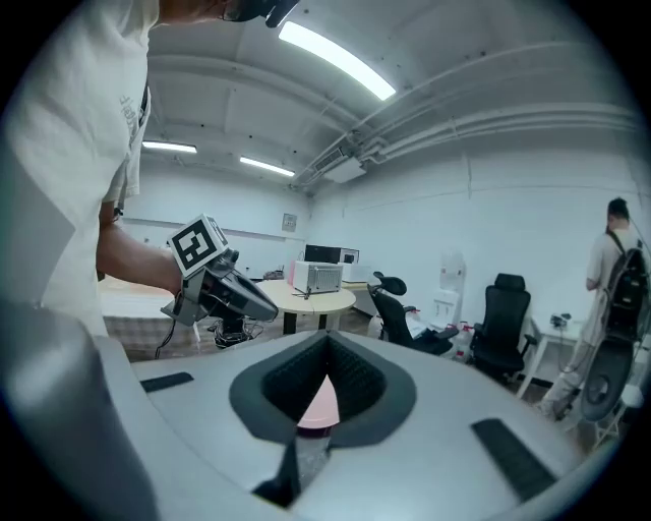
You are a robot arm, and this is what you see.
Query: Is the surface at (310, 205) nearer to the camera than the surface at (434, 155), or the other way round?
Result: the surface at (434, 155)
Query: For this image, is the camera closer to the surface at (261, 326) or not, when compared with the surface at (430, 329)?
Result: no
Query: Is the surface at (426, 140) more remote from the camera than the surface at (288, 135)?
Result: no
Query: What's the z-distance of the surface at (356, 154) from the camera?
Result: around 2.44 meters
